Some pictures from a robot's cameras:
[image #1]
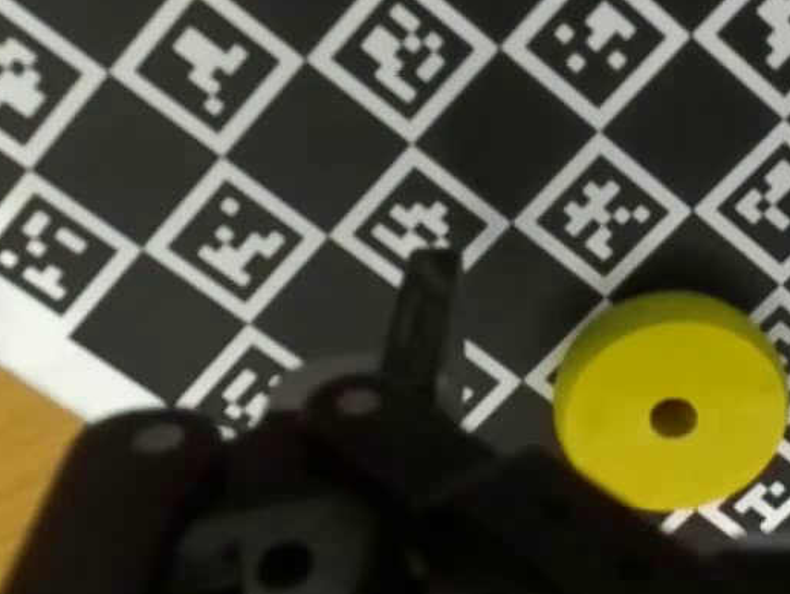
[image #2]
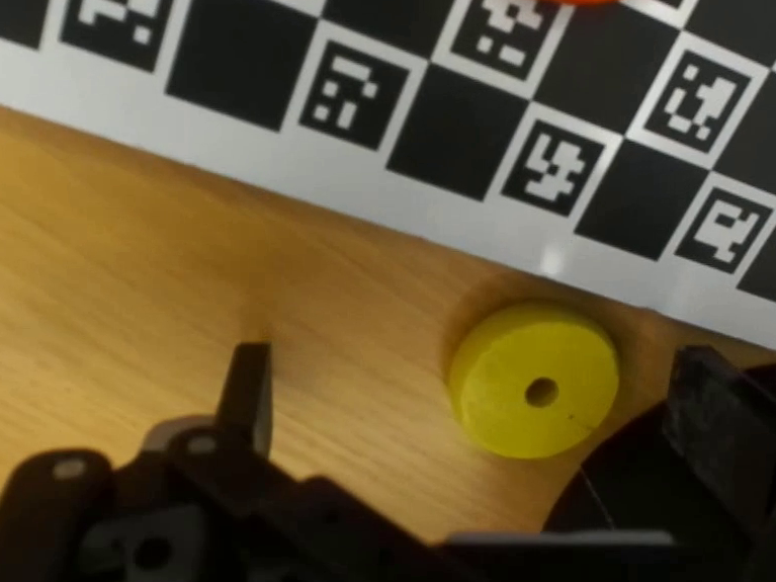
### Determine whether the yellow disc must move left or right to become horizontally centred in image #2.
Left

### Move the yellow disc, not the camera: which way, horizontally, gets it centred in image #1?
Left

